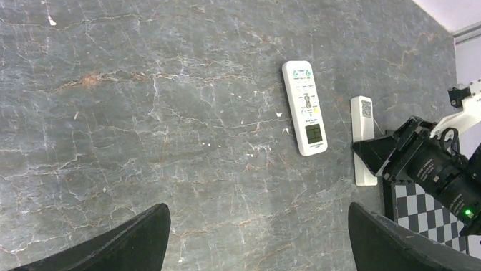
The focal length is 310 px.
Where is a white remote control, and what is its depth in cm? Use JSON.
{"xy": [298, 73], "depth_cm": 42.5}
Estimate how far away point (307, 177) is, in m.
0.451
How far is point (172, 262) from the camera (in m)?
0.324
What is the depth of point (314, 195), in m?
0.458
